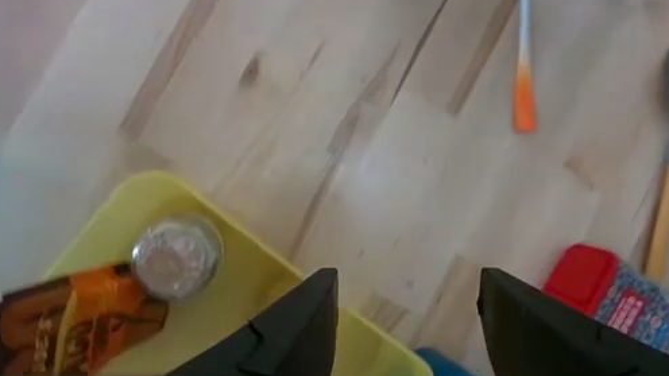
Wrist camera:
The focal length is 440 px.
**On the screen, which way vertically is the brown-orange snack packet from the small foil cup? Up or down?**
down

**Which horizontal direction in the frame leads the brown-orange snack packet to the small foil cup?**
right

